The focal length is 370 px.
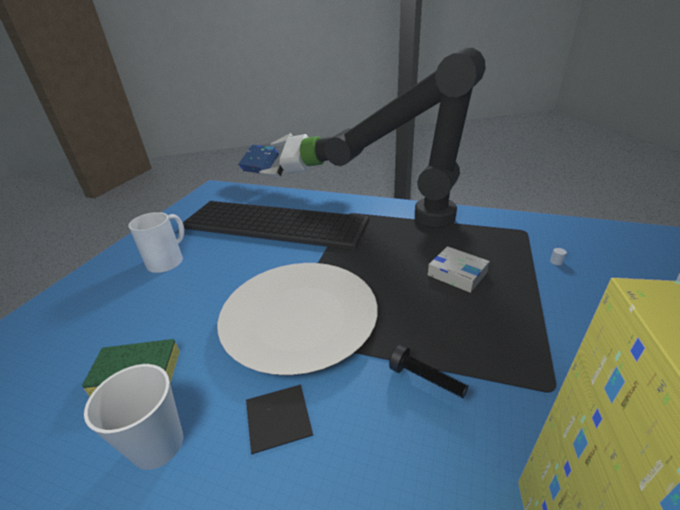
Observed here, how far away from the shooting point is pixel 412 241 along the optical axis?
0.801 m

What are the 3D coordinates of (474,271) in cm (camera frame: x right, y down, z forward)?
(23.9, 2.9, 66.1)

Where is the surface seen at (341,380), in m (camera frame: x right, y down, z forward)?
(0.002, 0.176, 0.523)

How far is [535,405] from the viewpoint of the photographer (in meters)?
0.477

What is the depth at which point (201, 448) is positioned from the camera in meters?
0.453

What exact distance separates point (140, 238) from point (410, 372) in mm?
554

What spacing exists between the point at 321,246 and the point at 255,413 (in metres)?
0.397

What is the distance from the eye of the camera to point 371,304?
61.8 centimetres

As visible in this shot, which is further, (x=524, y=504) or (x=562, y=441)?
(x=524, y=504)

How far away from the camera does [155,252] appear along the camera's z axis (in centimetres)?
73.5

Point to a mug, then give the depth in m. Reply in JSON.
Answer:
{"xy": [157, 240], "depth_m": 0.725}

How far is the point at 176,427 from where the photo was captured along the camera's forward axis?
437 mm

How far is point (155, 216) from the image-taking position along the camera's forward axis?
2.513ft

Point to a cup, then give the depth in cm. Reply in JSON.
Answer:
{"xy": [129, 407], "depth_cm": 44.8}

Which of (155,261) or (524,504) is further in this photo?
(155,261)

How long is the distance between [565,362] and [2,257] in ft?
9.166

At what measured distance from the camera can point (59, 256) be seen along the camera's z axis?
83.85 inches

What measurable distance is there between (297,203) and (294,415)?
61.4cm

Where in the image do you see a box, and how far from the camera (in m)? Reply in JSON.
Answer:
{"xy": [258, 158], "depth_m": 1.026}

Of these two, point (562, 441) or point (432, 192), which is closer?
point (562, 441)
